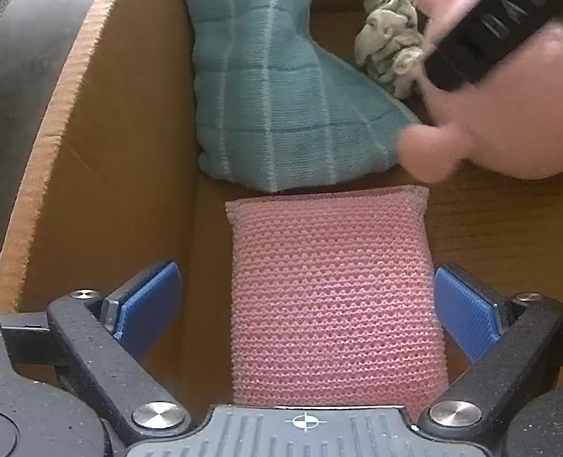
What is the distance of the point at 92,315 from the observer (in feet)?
0.305

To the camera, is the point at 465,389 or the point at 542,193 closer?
the point at 465,389

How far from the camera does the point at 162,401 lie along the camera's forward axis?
0.229 ft

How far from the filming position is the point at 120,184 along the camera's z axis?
0.549 feet

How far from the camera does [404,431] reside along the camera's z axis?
0.207ft

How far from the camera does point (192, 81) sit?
0.791 ft

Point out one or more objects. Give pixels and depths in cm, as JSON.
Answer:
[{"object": "pink plush toy", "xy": [527, 113], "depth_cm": 18.1}, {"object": "pink sponge", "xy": [337, 300], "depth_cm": 18.4}]

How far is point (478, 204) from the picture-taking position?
0.221 metres

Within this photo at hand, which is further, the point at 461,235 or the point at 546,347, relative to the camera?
the point at 461,235

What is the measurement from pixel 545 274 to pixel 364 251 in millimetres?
86

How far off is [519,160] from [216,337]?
0.151 m

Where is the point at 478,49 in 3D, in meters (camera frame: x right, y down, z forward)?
(0.061, -0.054, 0.138)

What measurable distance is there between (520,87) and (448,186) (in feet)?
0.211

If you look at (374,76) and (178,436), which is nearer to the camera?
(178,436)

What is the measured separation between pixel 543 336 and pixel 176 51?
0.649 ft

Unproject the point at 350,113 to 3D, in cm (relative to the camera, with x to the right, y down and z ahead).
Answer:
(3.1, -5.2, 22.3)

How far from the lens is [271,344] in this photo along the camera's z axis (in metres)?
0.180

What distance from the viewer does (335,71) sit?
22.8 centimetres
